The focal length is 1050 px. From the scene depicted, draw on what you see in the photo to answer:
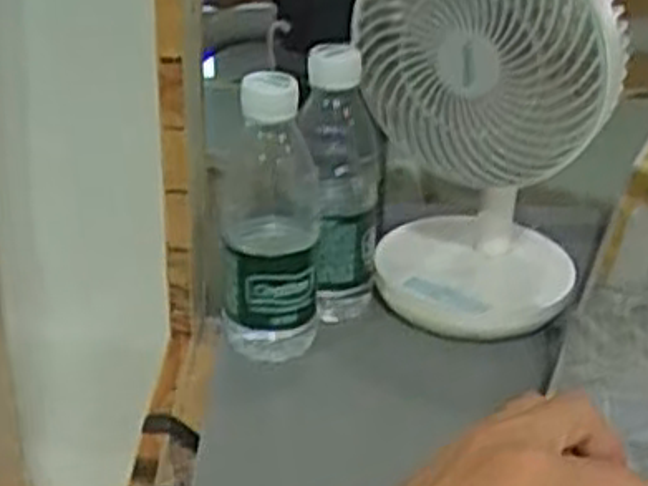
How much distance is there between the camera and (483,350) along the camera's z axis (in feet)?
2.224

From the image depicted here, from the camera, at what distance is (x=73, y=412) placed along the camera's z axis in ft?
2.427

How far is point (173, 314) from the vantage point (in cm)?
66.1

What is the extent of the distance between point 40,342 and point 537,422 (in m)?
0.421

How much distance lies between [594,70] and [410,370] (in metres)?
0.218

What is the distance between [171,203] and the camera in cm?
63.0

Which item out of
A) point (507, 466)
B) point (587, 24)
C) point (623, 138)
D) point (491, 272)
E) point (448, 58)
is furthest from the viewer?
point (623, 138)

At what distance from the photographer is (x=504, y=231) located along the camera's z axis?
736mm

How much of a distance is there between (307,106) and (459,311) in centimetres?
16.0

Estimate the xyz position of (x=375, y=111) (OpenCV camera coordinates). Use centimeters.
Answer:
(3.2, -8.2, 66.9)

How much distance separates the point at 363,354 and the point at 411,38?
196 millimetres

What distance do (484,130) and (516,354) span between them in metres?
0.154

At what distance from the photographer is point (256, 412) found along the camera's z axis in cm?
65.8

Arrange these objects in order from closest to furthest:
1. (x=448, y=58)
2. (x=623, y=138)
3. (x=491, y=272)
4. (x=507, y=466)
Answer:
(x=507, y=466) → (x=448, y=58) → (x=491, y=272) → (x=623, y=138)

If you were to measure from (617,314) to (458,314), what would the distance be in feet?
0.318

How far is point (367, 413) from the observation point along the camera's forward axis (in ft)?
2.214

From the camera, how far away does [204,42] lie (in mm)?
724

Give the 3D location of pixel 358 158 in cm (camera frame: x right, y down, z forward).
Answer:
(2.2, -5.3, 66.0)

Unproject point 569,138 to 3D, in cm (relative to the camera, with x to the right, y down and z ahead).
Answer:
(14.0, -6.0, 60.6)

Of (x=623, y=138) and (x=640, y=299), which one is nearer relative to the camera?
(x=640, y=299)

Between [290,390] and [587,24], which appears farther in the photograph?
[290,390]

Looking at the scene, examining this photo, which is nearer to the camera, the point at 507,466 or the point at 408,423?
the point at 507,466

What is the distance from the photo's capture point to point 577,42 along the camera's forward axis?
584mm
